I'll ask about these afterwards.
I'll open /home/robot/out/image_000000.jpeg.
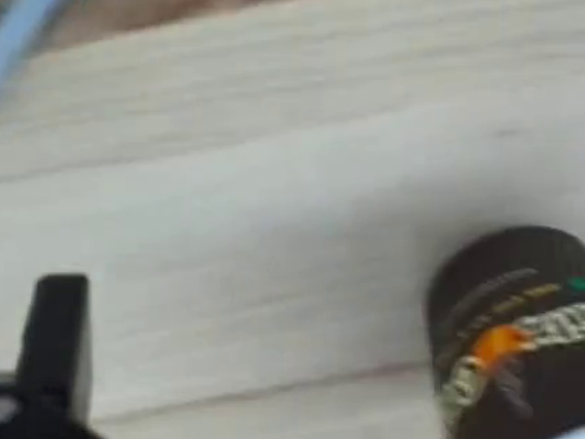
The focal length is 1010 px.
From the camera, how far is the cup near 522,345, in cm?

28.8

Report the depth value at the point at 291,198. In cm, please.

32.5

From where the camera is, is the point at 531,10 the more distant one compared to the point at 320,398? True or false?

false

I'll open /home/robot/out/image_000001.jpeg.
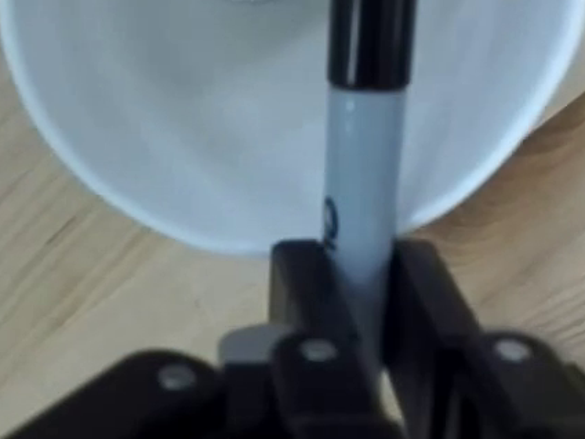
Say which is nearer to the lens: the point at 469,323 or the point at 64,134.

point at 469,323

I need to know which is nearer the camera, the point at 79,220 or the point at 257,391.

point at 257,391

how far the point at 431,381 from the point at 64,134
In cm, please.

7.1

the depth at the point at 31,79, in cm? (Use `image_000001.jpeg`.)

16.0

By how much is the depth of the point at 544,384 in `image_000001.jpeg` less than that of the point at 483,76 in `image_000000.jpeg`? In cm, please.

18.6

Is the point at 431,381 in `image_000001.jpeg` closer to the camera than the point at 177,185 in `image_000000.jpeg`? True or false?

true

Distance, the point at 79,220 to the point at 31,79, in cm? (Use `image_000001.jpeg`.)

12.9

